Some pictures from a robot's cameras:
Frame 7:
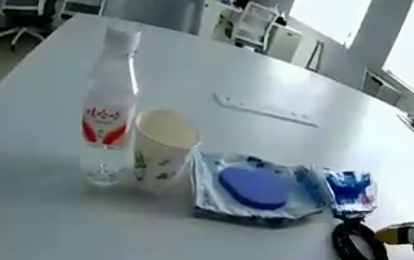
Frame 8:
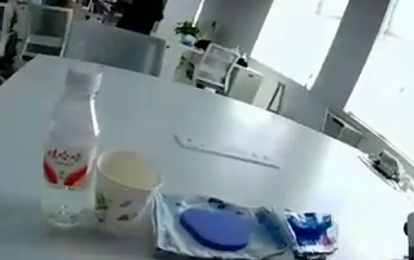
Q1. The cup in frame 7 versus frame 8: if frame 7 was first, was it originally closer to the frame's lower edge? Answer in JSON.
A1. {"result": "no"}

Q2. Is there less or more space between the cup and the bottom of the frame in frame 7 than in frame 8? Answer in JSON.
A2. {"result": "more"}

